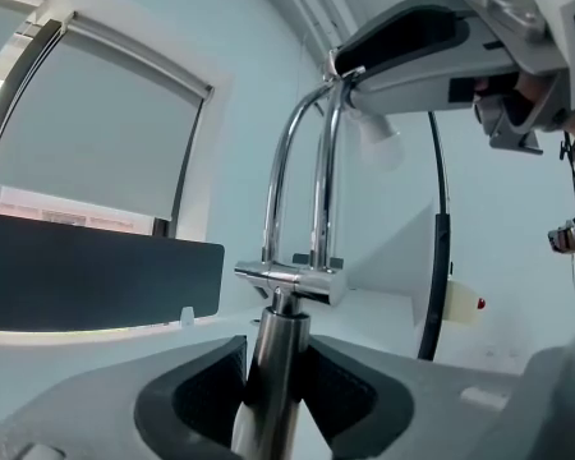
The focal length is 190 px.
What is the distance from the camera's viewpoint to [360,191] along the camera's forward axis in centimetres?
168.3

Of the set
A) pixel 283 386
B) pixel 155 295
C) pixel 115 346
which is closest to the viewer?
pixel 283 386

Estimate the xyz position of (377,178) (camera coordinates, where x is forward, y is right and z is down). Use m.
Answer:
(1.633, 0.805, -0.469)

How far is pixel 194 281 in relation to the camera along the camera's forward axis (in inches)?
20.36

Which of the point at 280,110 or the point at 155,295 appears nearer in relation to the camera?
the point at 155,295

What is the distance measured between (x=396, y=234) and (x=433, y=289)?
121.1 cm

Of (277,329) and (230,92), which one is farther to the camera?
(230,92)

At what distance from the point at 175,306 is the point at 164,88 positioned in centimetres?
87.2

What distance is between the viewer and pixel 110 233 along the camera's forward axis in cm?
33.7

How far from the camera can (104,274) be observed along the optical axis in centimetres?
32.1

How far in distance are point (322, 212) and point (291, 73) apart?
1542mm

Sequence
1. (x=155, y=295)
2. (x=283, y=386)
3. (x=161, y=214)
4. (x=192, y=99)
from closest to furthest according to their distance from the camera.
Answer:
1. (x=283, y=386)
2. (x=155, y=295)
3. (x=161, y=214)
4. (x=192, y=99)

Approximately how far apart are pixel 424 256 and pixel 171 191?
68.69 inches

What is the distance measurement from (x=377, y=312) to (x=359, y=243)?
822 mm

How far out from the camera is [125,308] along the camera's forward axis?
0.355m

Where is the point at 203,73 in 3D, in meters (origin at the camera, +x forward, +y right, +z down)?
(0.724, -0.378, -0.741)

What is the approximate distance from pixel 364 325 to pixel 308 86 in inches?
66.61

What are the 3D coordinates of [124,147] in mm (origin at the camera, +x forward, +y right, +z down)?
(545, -585, -312)

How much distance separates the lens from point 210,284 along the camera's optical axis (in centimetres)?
56.0

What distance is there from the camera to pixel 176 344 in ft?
1.251

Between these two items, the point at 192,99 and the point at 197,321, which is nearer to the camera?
the point at 197,321

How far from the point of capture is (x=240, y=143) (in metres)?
0.793

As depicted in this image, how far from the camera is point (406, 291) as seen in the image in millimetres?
1382
